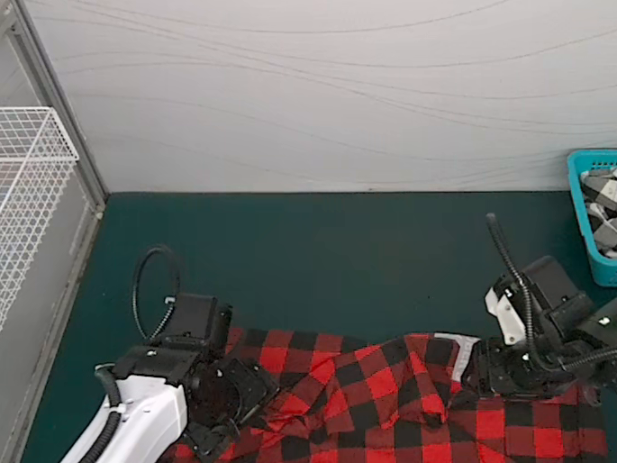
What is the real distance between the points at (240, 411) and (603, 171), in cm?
76.7
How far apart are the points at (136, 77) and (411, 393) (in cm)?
66.9
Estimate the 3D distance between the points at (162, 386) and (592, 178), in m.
0.854
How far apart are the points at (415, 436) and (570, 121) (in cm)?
62.6
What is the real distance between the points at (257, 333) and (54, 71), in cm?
54.2
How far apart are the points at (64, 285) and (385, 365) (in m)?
0.615
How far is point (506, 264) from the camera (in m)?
0.674
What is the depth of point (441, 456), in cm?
89.6
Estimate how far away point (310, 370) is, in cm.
97.4
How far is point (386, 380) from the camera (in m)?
0.954
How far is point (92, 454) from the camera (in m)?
0.501
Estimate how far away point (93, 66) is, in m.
1.063
